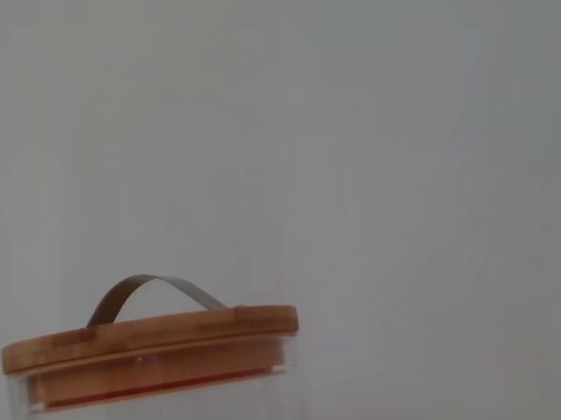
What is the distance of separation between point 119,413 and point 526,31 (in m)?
0.346

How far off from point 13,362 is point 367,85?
29.0 cm

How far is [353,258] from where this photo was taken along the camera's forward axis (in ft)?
1.562

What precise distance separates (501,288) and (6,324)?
1.187 ft

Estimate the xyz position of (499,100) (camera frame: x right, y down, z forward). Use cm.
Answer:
(14.4, -7.2, 46.6)

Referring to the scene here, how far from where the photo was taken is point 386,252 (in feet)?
1.541

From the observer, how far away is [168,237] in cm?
52.1

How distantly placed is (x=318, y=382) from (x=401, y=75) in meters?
0.216

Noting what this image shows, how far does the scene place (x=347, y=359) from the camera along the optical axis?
1.526 feet

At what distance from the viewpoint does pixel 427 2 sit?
1.618 feet

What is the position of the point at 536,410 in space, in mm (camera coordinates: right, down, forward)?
(156, 122, 424)

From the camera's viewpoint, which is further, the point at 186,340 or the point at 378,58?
the point at 378,58

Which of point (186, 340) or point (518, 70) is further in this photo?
point (518, 70)

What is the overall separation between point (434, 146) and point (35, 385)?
284 mm

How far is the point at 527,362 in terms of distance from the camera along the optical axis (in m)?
0.430

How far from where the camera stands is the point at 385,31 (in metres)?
0.499

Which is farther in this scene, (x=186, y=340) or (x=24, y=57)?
(x=24, y=57)

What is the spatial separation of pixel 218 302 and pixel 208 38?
19.8 cm

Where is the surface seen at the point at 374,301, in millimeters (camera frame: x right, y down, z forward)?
(62, 61, 466)

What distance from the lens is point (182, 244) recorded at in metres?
0.517

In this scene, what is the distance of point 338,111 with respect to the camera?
49.9 cm
